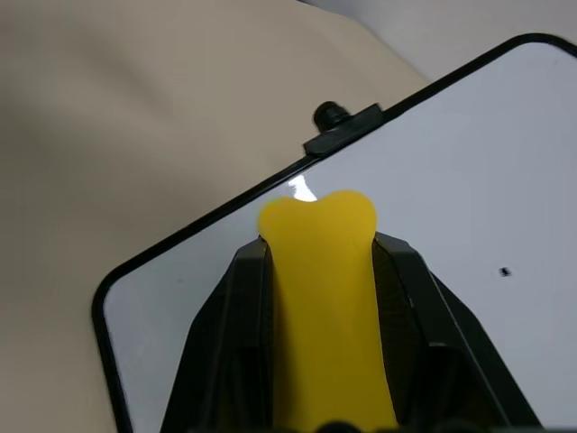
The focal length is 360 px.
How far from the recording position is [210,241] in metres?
0.122

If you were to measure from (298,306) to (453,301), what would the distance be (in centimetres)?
3.7

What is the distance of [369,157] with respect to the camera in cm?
12.6

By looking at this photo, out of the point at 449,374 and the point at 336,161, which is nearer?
the point at 449,374

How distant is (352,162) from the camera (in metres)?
0.126

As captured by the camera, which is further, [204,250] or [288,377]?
[204,250]

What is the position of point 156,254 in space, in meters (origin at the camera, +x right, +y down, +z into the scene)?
(-0.044, 0.013, 0.123)

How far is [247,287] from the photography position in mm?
75

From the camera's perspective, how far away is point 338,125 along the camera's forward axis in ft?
0.425

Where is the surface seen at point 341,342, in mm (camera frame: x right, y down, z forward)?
(14, 31, 86)

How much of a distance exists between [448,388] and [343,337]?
2.8cm

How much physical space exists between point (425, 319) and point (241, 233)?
0.071m

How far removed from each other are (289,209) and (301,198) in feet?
0.085

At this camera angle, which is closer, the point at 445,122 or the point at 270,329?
the point at 270,329

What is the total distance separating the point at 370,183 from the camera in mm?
121

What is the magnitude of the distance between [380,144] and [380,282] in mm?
58

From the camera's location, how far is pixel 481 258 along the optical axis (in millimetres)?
104

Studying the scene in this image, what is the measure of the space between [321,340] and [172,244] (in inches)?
2.51

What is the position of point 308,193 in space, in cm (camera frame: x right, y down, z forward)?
(0.9, -0.8, 12.4)

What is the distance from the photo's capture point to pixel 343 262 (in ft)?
0.302

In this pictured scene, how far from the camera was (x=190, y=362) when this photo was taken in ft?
0.203
